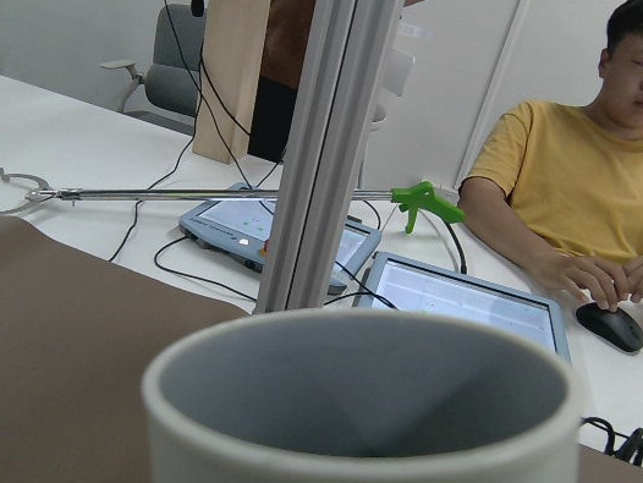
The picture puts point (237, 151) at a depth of 124.1 centimetres.
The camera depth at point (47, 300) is 55.8 centimetres.
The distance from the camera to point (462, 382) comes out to 15.3 centimetres.
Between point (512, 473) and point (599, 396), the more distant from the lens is point (599, 396).
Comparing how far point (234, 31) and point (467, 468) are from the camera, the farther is point (234, 31).
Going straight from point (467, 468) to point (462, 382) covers 6.4 centimetres.
